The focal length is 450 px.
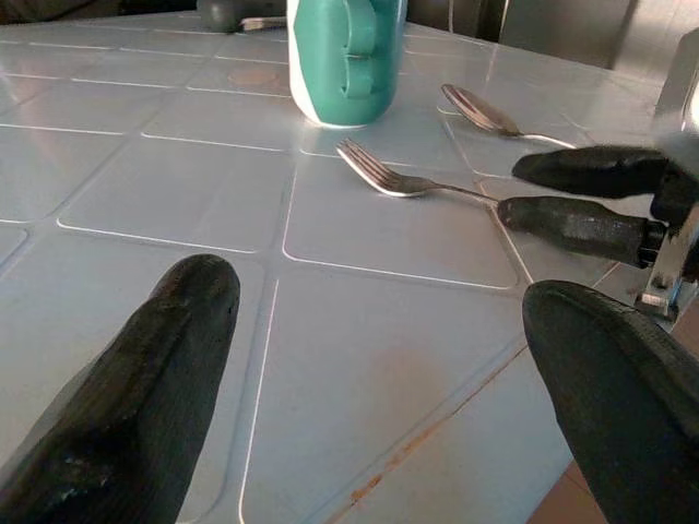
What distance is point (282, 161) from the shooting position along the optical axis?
27.4 centimetres

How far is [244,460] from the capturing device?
0.407 feet

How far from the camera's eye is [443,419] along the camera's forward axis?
0.138 meters

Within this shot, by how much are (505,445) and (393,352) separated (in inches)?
1.82

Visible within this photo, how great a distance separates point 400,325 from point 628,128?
309 millimetres

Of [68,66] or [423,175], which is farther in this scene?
[68,66]

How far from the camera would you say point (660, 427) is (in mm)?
61

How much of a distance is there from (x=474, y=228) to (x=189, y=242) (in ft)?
0.450

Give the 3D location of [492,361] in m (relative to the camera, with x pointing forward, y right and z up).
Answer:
(0.156, 0.048, -0.035)

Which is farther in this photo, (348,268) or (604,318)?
(348,268)

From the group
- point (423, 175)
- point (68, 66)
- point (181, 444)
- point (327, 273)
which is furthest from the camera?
point (68, 66)

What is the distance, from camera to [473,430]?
135mm

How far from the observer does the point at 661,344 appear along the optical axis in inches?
2.69

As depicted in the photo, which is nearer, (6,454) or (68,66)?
(6,454)

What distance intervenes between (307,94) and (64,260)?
0.175 m

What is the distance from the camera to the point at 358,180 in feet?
0.841

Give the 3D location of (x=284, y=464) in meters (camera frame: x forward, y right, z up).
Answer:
(0.124, -0.020, -0.057)

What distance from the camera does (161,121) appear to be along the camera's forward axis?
32.2cm

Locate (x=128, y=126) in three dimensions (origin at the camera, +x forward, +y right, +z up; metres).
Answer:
(0.314, -0.161, 0.096)

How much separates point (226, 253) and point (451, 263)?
10.1 centimetres

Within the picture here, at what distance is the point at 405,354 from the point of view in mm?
157

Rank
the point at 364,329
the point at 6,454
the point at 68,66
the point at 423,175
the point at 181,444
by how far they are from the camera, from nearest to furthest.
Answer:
the point at 181,444, the point at 6,454, the point at 364,329, the point at 423,175, the point at 68,66

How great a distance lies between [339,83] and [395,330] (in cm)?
17.7
